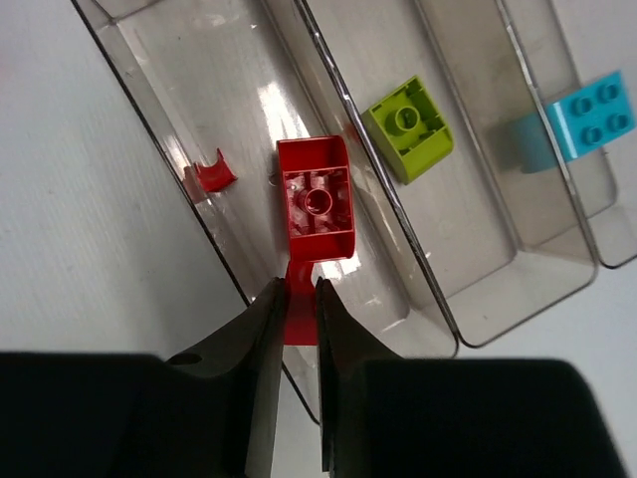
**Question:** What's the z-distance of the red brick near x=317, y=199 from the camera? In centimeters, please.
**Answer:** 19 cm

**Question:** What's the depth to the lime brick near x=408, y=127? In centimeters, please.
**Answer:** 21 cm

**Question:** So how far away from us is the bins near x=169, y=60 in this picture? In centimeters, please.
**Answer:** 21 cm

**Question:** Between the red brick near x=317, y=199 and the cyan brick near x=595, y=113, how far is it? In centimeters, please.
**Answer:** 15 cm

